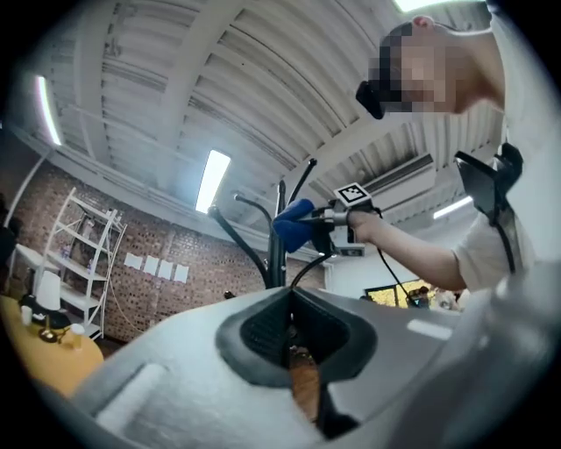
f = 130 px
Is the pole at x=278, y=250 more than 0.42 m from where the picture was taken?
No.
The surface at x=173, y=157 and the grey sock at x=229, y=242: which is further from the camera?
I can't tell, because I don't see any grey sock.
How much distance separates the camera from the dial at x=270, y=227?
No dial in view, so I can't say.
